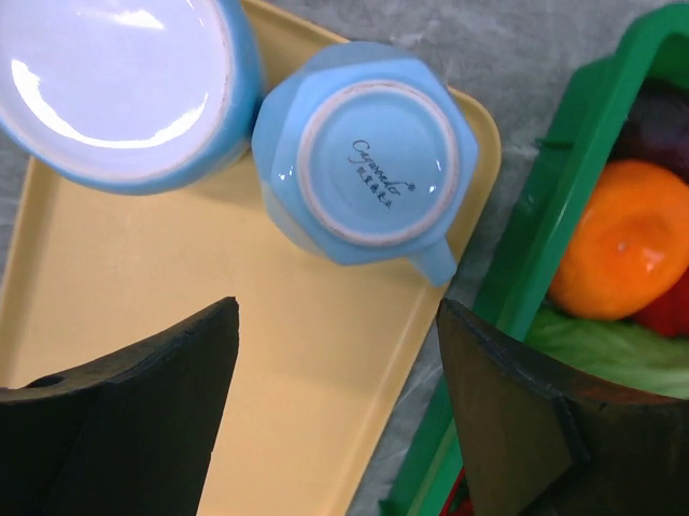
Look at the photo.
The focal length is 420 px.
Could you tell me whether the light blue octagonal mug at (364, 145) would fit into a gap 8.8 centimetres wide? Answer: Yes
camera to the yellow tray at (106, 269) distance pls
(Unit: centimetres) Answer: Its depth is about 22.4 centimetres.
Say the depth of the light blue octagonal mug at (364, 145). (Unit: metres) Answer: Somewhere near 0.117 metres.
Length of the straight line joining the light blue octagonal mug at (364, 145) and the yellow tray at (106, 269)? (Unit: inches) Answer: I get 7.0 inches.
